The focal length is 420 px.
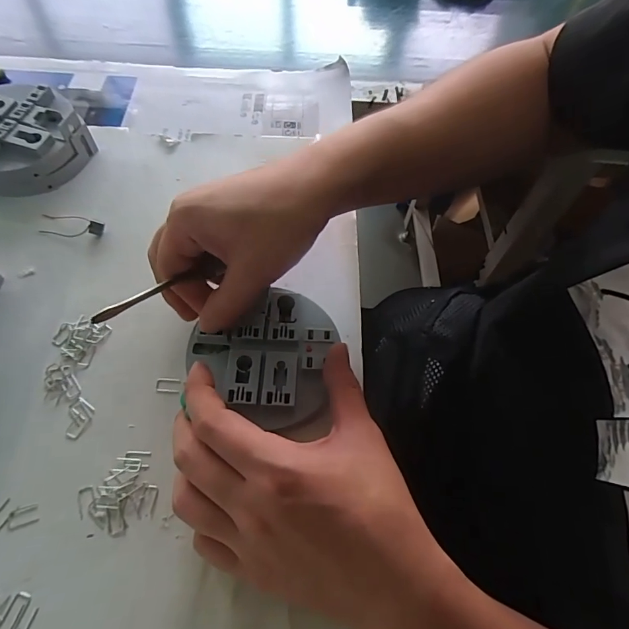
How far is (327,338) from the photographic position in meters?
0.281

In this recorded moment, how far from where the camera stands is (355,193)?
0.254 metres

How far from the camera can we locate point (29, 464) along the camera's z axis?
9.94 inches

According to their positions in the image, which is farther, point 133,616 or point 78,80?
point 78,80

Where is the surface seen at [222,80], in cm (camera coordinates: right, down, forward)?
(-9.6, -24.7, 44.2)

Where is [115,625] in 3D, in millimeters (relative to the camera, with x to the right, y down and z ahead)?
(-105, 164, 221)

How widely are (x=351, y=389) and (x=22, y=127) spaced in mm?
336

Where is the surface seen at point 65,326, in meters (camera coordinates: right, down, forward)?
(-0.177, 0.009, 0.297)

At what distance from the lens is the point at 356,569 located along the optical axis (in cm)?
19.6

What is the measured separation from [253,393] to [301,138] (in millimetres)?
261

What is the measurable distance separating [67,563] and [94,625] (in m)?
0.034

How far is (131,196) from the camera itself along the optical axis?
0.361 m

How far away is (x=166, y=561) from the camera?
23.5 centimetres

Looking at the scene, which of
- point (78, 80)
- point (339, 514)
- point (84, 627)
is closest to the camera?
point (339, 514)

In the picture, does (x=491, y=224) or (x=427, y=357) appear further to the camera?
(x=491, y=224)

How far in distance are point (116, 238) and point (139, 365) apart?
11.4cm

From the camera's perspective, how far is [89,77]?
43.2 cm

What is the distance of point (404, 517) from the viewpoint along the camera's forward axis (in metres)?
0.205

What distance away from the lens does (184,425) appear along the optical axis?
0.230 m

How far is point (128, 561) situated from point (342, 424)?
0.142 metres

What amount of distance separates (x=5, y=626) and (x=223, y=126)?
0.397 m

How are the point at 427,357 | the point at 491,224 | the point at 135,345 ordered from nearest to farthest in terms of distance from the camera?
the point at 135,345 < the point at 427,357 < the point at 491,224

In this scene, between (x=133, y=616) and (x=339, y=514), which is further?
(x=133, y=616)
